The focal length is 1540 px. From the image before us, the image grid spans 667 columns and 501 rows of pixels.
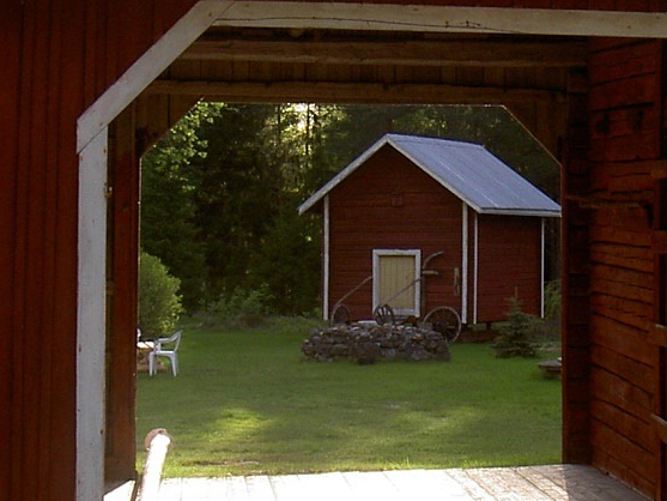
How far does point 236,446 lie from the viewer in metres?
14.5

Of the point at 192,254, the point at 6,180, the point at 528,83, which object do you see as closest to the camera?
the point at 6,180

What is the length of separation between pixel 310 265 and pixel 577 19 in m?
30.5

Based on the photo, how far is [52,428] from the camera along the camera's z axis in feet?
22.3

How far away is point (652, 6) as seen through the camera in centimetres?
694

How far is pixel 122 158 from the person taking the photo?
11182mm

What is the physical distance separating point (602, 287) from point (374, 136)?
40.0 m

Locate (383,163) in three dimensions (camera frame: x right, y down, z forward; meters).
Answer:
(1.03, -1.76, 31.38)

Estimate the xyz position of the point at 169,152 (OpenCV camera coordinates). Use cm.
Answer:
(-365, -218, 3510)

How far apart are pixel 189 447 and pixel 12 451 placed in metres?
7.59

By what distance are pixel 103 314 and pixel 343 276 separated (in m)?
24.8

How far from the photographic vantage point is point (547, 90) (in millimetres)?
11903

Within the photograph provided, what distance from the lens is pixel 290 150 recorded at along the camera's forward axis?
43654 millimetres

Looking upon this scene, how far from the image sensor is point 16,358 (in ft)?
22.3

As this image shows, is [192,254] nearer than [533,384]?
No

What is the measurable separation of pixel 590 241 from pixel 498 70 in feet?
4.93

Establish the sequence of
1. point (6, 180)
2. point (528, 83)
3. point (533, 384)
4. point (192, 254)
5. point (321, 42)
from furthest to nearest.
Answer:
point (192, 254) → point (533, 384) → point (528, 83) → point (321, 42) → point (6, 180)

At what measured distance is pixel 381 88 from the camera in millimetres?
11844

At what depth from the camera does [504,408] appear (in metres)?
18.1

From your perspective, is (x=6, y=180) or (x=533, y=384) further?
(x=533, y=384)

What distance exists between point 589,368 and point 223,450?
12.9 feet

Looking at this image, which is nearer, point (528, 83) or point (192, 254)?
point (528, 83)

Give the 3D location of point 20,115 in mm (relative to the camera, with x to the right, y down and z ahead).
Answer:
(-1341, -579, 6816)
